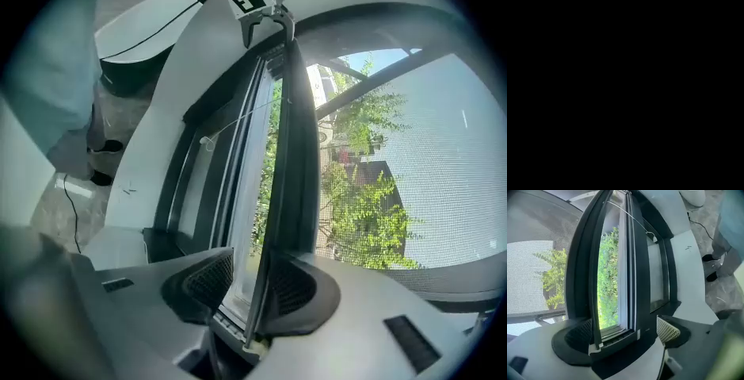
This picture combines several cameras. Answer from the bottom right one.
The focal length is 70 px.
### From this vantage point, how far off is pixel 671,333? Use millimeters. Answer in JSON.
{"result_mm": 60}

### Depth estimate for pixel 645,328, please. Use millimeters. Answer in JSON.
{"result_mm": 189}

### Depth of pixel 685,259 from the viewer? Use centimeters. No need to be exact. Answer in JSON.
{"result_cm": 50}

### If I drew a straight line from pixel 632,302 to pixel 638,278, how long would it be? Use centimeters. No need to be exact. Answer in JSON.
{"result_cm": 6}

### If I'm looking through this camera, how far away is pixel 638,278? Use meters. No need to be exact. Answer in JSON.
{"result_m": 0.17}

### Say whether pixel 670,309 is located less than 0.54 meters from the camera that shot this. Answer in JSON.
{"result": true}

